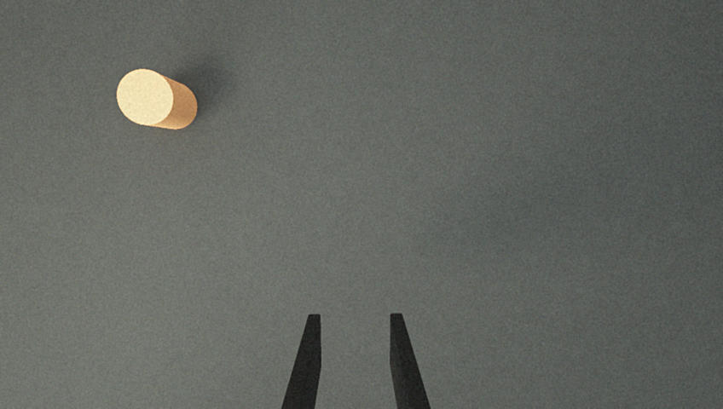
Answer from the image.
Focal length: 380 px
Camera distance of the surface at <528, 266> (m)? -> 0.232 metres
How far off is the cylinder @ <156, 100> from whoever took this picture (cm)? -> 17.6 centimetres
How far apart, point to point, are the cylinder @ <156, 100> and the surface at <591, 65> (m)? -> 0.233 metres
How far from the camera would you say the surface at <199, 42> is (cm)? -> 20.3 centimetres
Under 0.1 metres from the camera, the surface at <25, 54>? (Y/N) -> N
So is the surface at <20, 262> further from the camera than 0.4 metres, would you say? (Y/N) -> N
